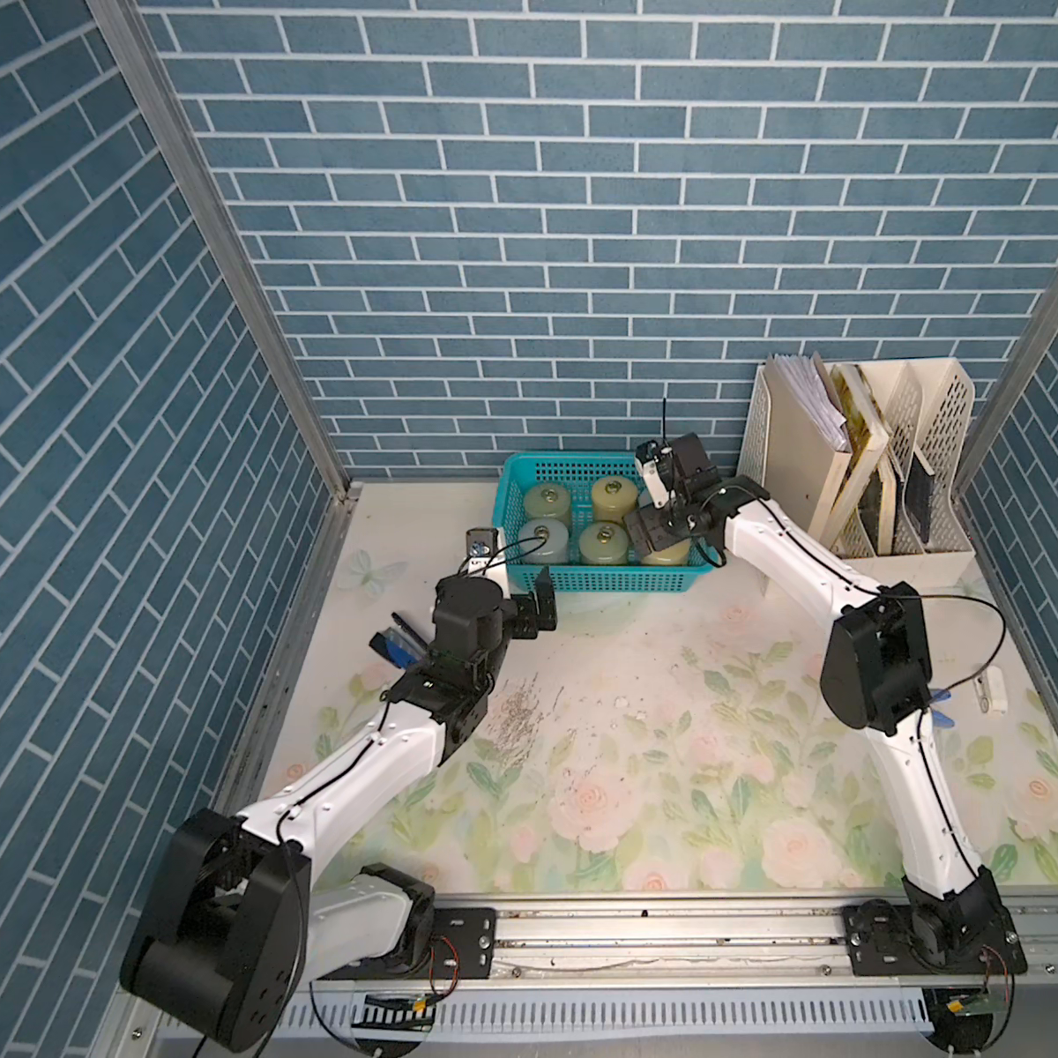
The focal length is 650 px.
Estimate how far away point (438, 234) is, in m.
0.91
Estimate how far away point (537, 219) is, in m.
0.90
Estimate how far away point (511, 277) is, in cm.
96.1
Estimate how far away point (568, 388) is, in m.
1.11
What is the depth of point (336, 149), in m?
0.82
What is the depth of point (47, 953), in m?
0.63
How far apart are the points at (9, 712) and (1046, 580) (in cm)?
130.8
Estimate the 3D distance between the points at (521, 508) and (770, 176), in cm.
60.8
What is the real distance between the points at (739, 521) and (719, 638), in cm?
36.7
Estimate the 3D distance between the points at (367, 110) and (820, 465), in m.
0.72
